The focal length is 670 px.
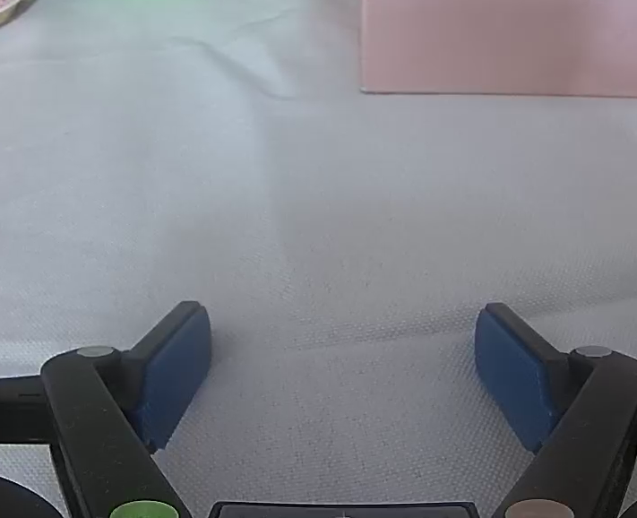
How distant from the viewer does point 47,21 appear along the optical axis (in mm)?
316

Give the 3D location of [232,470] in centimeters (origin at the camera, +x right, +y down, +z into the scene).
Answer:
(-1.9, 4.6, 14.0)

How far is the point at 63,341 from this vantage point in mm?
166

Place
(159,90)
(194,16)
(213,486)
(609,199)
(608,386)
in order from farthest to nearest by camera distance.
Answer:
(194,16) → (159,90) → (609,199) → (213,486) → (608,386)

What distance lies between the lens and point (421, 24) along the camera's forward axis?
0.229 meters

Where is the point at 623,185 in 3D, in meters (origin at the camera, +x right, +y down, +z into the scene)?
(0.100, -0.022, 0.204)

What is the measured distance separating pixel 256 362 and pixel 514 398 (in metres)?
0.065

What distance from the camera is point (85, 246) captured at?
0.192 metres

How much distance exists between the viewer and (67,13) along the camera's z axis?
0.320 meters

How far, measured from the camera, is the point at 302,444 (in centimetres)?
14.5

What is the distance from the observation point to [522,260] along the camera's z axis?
0.183 m

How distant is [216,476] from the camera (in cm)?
13.9

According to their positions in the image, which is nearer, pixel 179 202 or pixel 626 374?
pixel 626 374

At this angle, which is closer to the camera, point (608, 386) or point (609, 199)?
point (608, 386)

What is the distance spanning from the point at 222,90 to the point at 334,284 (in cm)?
11.3

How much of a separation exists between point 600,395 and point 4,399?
8.5cm

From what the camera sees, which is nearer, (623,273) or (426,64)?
(623,273)

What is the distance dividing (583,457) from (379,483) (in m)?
0.070

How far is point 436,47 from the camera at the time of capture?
0.770 feet

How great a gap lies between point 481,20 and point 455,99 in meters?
0.033

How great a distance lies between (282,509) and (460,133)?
18.4 cm

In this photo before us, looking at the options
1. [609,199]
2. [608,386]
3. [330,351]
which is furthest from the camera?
[609,199]

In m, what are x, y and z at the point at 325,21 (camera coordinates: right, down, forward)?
(0.003, -0.110, 0.298)
